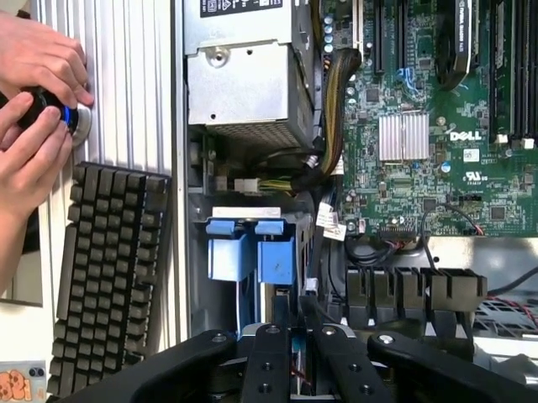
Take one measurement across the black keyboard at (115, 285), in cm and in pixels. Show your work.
Real span: about 12.4 cm
Edges: (60, 279), (159, 291)
Span in the image = sqrt((159 - 60)^2 + (291 - 279)^2) = 100 px
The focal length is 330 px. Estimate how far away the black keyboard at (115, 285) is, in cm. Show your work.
Depth = focal length * real span / span in the image = 330 * 12.4 / 100 = 40.9 cm
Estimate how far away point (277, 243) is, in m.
0.205
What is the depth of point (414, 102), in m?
0.313
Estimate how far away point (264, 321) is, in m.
0.214
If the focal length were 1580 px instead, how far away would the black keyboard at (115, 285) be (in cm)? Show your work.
Depth = focal length * real span / span in the image = 1580 * 12.4 / 100 = 195.9 cm
